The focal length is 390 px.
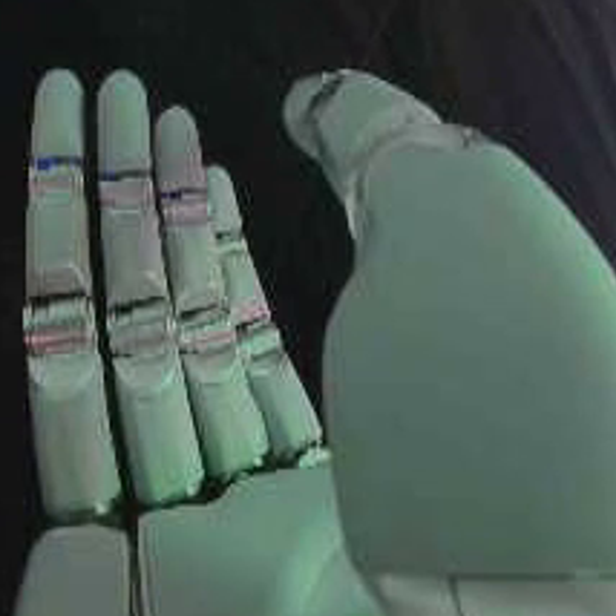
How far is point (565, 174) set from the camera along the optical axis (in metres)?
0.83

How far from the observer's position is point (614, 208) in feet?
3.03

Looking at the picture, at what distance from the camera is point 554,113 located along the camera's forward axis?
808mm

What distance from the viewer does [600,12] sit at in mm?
876

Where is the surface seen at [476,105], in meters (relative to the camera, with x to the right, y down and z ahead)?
(0.358, -0.340, 0.723)

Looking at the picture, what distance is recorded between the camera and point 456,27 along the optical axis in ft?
2.27

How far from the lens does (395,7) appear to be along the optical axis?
64.1 cm

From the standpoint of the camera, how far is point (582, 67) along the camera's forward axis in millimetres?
848

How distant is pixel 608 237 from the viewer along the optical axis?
0.92 meters

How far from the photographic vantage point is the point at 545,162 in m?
0.80
